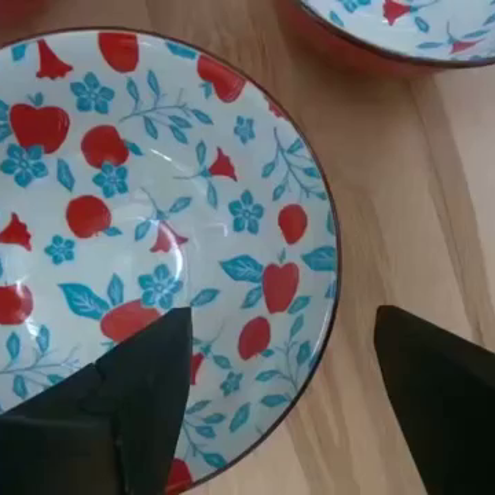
Q1. what's the forward distance to the floral mini bowl at [94, 190] from the fingertips along the approach axis
A rough figure will do.
A1. ~0.05 metres.

Q2. Distance and direction, both horizontal and vertical, from the gripper's aim to the floral mini bowl at [94, 190]? A rough figure will do.
A2. 0.06 metres left; 0.02 metres up.

